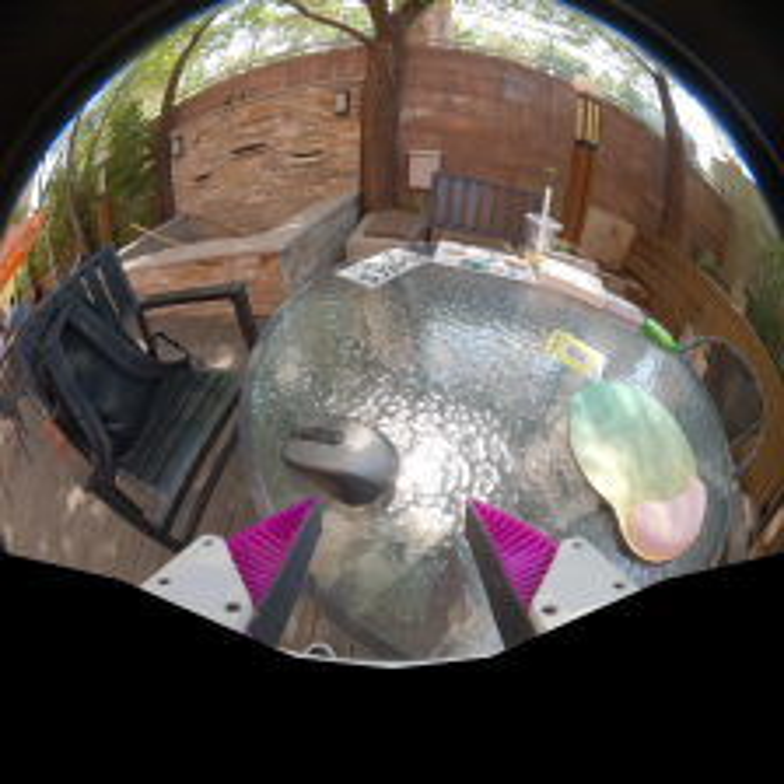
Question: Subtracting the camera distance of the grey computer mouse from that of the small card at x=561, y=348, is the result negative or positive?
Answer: positive

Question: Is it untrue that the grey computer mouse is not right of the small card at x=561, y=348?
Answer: no

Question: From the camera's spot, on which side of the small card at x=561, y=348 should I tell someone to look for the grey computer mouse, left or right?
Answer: left

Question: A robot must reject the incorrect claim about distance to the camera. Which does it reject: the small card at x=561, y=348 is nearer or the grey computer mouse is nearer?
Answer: the small card is nearer

